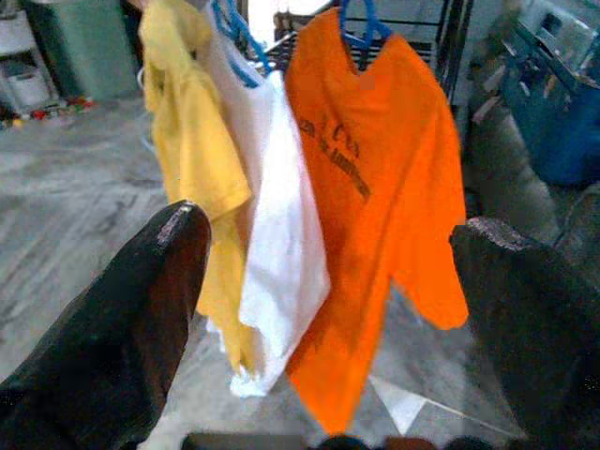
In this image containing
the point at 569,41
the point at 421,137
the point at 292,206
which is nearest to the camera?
the point at 421,137

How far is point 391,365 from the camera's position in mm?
904

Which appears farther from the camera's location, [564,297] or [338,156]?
[338,156]

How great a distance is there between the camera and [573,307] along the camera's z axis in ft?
0.21

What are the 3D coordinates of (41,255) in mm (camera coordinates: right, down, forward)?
(-805, 106, 1176)

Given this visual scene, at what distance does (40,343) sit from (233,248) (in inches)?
19.91

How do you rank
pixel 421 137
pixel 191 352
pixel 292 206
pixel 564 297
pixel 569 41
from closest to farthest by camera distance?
pixel 564 297, pixel 421 137, pixel 292 206, pixel 569 41, pixel 191 352

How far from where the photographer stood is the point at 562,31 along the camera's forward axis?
75.6cm

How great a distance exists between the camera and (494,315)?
0.273 feet

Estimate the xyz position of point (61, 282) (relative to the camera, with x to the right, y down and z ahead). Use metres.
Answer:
(-0.691, 0.177, 1.092)

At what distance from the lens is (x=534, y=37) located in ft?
2.91

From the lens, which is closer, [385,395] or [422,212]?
[422,212]

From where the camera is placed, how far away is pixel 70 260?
1.16 m

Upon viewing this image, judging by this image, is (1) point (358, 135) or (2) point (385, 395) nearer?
(1) point (358, 135)

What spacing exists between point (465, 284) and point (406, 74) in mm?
329

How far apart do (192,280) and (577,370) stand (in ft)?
0.24

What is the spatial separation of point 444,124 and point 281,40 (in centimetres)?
97.0

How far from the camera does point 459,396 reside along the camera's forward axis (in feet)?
2.79

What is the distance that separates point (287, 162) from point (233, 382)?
24.64 inches

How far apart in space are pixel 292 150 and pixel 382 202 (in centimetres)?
11.7

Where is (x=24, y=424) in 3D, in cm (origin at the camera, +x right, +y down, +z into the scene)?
(-3.8, 2.8, 5.2)

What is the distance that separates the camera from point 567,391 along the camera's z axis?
0.07m

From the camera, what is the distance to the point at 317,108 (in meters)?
0.48
